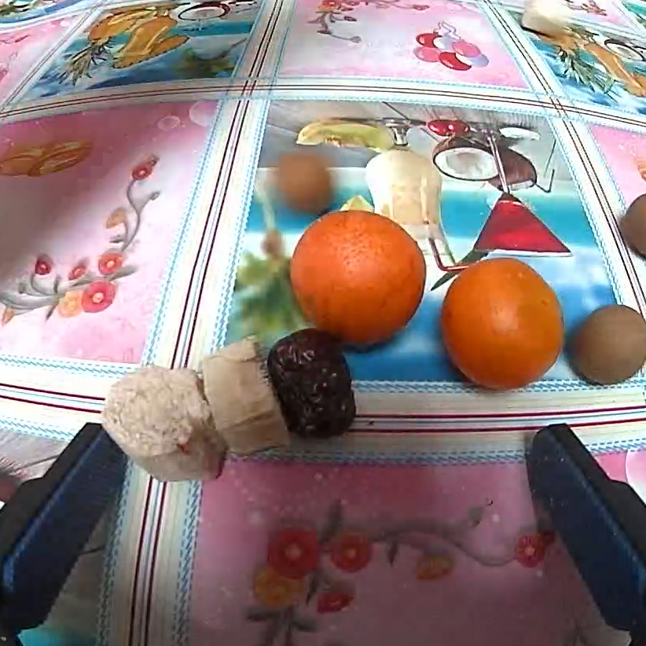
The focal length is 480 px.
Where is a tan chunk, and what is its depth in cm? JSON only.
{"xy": [244, 400], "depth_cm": 10.1}
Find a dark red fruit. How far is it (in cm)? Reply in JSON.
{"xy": [312, 381], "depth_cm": 10.7}
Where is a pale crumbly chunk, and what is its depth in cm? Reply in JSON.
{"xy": [163, 421], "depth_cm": 9.9}
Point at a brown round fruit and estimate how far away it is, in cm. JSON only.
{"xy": [610, 343], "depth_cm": 11.2}
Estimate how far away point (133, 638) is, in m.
0.08
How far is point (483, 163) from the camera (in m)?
0.17
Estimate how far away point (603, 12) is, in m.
0.31
